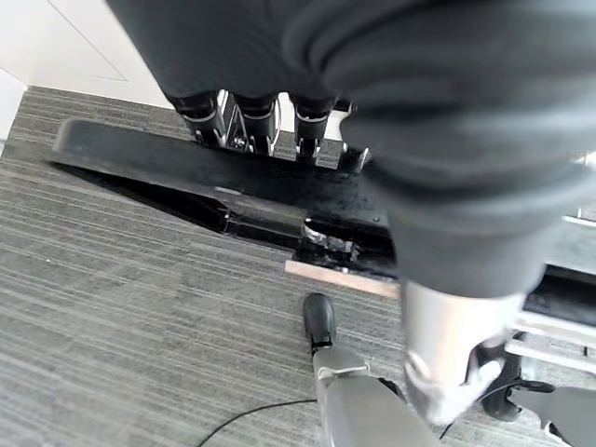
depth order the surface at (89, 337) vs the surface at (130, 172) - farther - The surface at (89, 337)
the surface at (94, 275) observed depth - 754 millimeters
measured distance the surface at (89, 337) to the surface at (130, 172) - 813 millimeters
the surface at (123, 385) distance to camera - 709 millimeters
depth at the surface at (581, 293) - 137 millimeters
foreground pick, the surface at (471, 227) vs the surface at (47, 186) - The surface at (471, 227)
